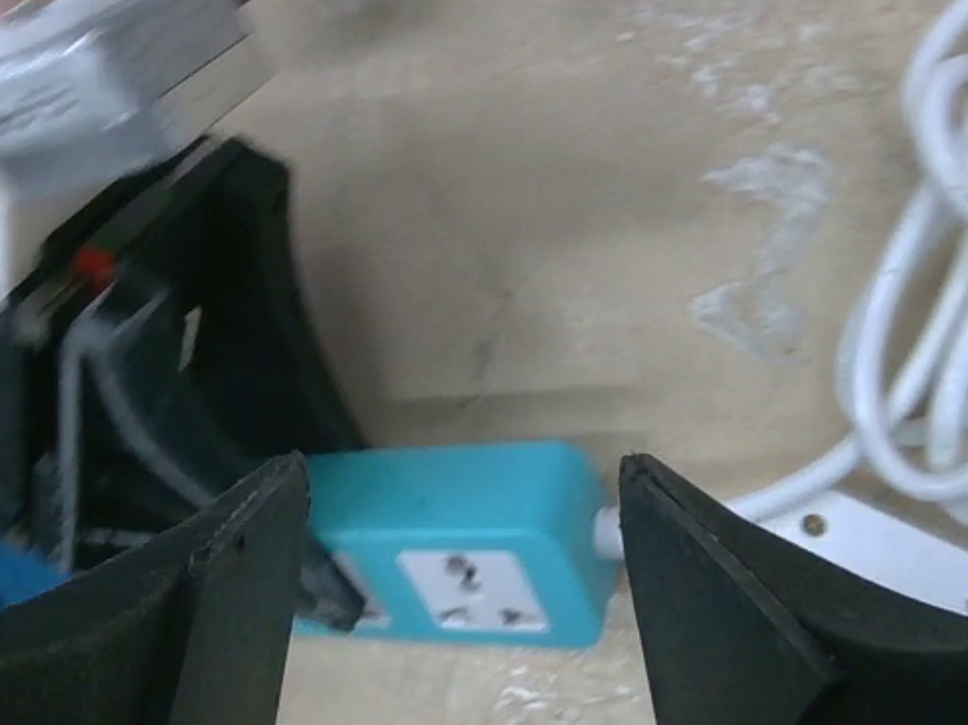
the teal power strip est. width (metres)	0.070
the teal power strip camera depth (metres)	0.218
